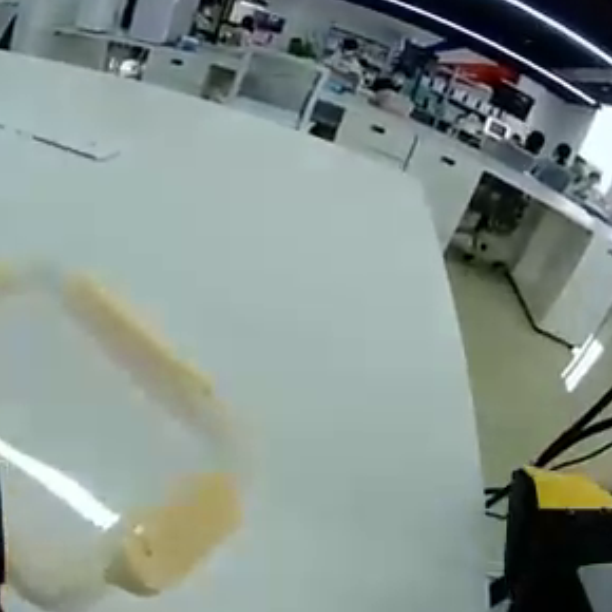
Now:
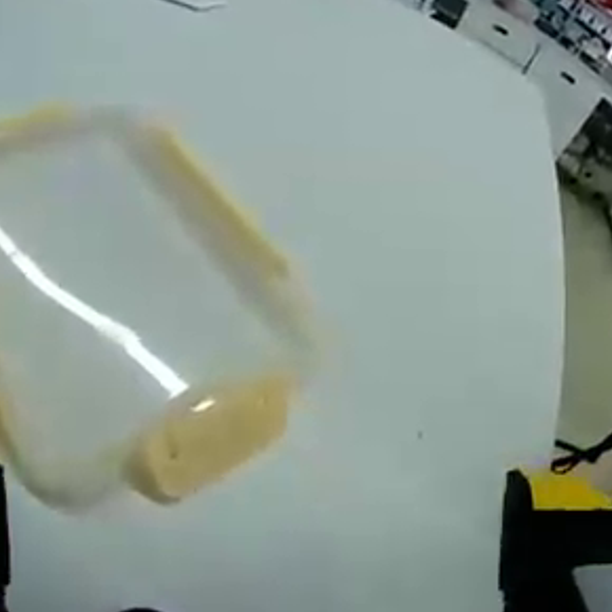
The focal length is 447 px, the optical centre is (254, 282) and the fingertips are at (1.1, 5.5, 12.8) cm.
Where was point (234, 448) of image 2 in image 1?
[199, 541]
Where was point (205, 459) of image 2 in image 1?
[176, 553]
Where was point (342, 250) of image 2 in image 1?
[256, 365]
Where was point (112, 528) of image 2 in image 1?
out of view
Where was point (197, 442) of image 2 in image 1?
[165, 539]
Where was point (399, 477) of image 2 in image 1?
[350, 548]
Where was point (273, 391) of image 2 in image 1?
[222, 490]
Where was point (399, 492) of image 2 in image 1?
[352, 559]
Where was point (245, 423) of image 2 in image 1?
[203, 520]
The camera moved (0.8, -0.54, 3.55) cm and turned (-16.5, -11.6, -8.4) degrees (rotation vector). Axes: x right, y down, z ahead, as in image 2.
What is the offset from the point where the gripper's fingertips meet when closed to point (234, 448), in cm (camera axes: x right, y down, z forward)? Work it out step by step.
Match in image 1: (199, 541)
Lens distortion: too large to triangulate
Depth ~ 16.4 cm
Right of the camera ~ -0.8 cm
Down from the camera ~ 6.4 cm
Offset = (right, down, depth) - fingertips = (-0.8, 6.4, 16.4) - (1.1, 5.5, 12.8) = (-1.9, 0.9, 3.6) cm
Between the fingers? no
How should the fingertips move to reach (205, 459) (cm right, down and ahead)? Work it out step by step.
Match in image 1: (176, 553)
Lens distortion: too large to triangulate
Depth ~ 15.6 cm
Right of the camera ~ -1.8 cm
Down from the camera ~ 6.5 cm
Offset = (right, down, depth) - fingertips = (-1.8, 6.5, 15.6) - (1.1, 5.5, 12.8) = (-2.9, 1.0, 2.8) cm
Between the fingers? no
